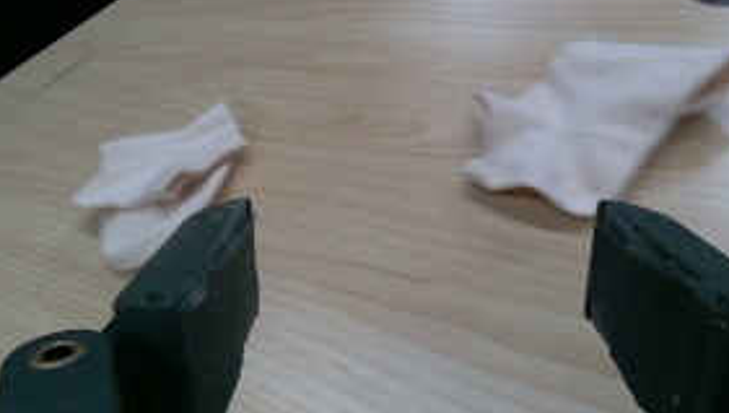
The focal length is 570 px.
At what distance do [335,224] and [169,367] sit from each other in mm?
200

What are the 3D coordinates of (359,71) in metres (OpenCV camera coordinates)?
(-0.003, -0.087, 0.365)

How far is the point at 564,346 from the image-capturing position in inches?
7.69

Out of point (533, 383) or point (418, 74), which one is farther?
point (418, 74)

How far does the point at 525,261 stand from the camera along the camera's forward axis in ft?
0.74

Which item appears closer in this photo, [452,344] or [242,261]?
[242,261]

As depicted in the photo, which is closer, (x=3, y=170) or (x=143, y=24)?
(x=3, y=170)

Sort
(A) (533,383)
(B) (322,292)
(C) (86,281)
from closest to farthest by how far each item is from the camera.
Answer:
(A) (533,383), (B) (322,292), (C) (86,281)

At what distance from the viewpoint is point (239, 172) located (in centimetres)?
31.7

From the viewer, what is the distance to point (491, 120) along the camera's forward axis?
27.1 cm

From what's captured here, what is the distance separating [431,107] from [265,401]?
0.599ft

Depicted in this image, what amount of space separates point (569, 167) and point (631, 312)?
17.1 cm

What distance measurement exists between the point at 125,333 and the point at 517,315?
0.545 feet

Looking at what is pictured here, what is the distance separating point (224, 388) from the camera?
0.08m

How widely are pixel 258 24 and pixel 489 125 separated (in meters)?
0.26

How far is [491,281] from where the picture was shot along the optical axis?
0.22 m

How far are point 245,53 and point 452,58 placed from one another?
164mm

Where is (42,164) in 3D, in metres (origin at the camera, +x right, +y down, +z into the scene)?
(-0.214, -0.028, 0.380)

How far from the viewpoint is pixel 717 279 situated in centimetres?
6.9

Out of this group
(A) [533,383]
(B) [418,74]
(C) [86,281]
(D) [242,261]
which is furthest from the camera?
(B) [418,74]

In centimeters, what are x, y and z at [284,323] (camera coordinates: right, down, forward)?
(-3.3, 4.8, 23.4)

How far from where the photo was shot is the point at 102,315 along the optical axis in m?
0.26

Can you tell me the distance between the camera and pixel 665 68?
0.809 feet
